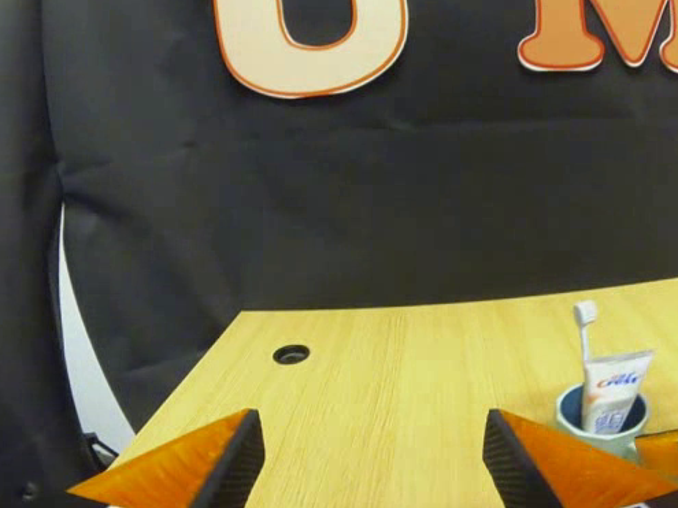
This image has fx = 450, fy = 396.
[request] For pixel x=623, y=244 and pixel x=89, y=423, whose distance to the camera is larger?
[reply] Pixel x=89, y=423.
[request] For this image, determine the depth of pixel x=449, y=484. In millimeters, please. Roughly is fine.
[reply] ~376 mm.
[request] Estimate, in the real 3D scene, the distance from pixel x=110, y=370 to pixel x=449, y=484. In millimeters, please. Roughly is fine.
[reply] ~658 mm.
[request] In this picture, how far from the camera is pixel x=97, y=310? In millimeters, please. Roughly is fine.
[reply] ~704 mm.
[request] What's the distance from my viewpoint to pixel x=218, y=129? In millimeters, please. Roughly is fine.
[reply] ~670 mm.
